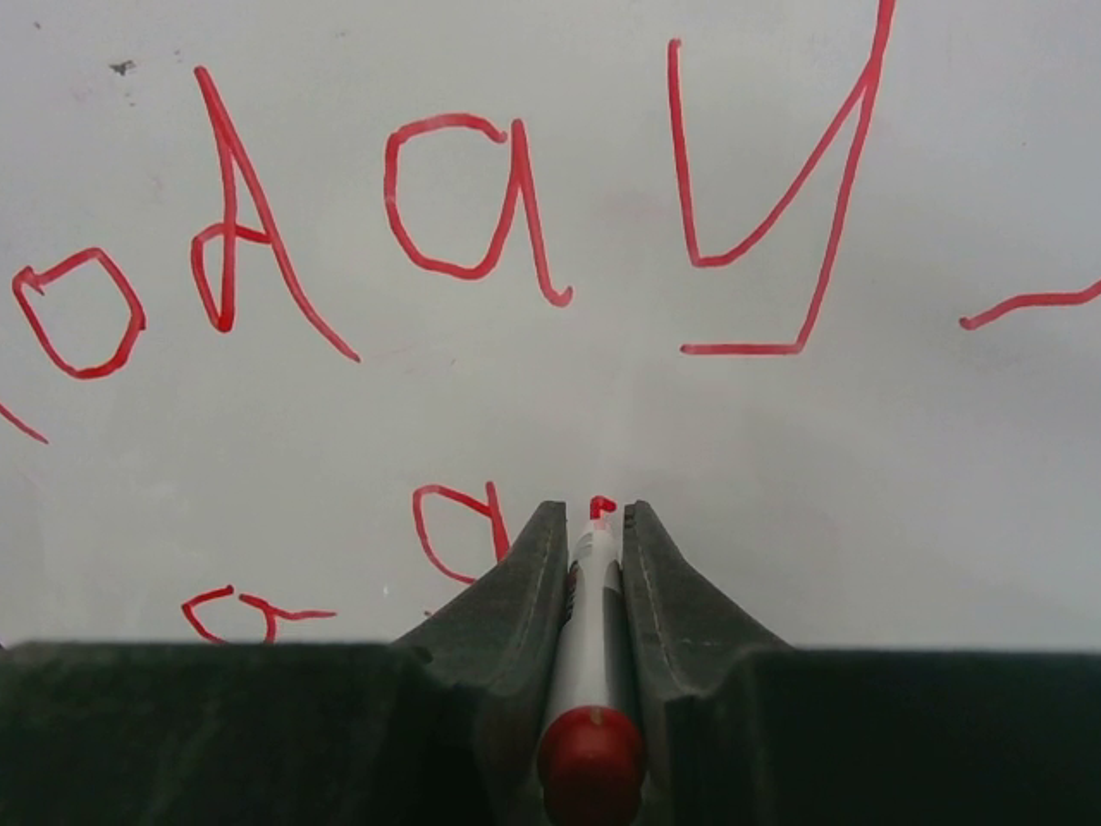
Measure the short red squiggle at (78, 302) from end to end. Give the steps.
Actual size ≈ 2.8 cm
Opposite edges: (58, 265), (115, 369)
Size in the image = √((115 − 58)² + (369 − 265)²) = 119 px
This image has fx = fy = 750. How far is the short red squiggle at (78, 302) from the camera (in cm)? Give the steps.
Distance from the camera = focal length × actual size / size in the image = 750 × 2.8 / 119 = 17.6 cm
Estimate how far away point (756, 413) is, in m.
0.174
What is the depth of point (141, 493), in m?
0.211
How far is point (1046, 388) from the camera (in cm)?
16.2
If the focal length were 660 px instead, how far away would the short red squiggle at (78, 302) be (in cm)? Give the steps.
Distance from the camera = focal length × actual size / size in the image = 660 × 2.8 / 119 = 15.5 cm
